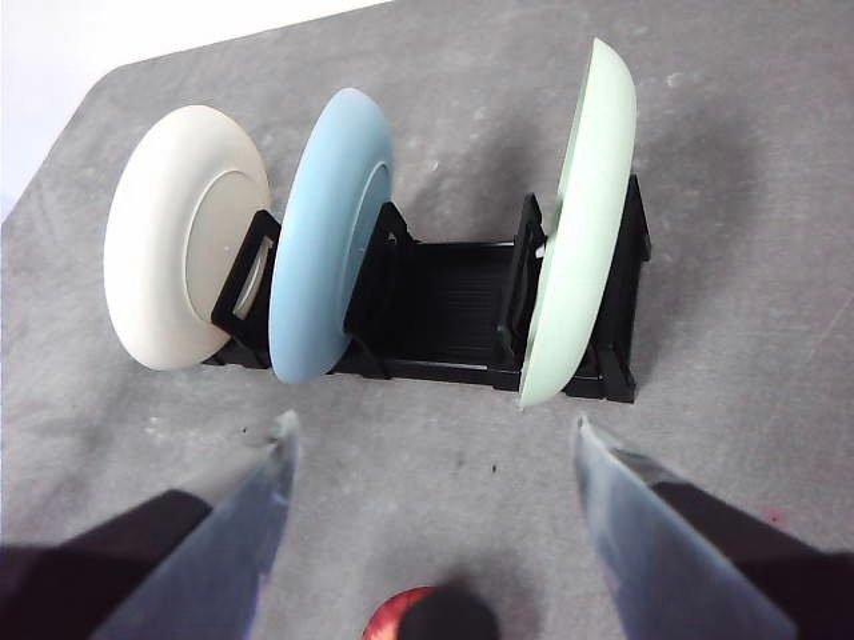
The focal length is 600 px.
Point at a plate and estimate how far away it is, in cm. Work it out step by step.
Location: (191, 190)
Endpoints: (141, 363), (219, 112)
Span in the image = √((219 - 141)² + (363 - 112)²) = 263 px
Actual span ≈ 18.5 cm
Depth = focal length × actual span / span in the image = 600 × 18.5 / 263 = 42.2 cm
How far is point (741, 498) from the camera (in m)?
0.331
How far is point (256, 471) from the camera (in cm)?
10.4
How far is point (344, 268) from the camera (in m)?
0.357
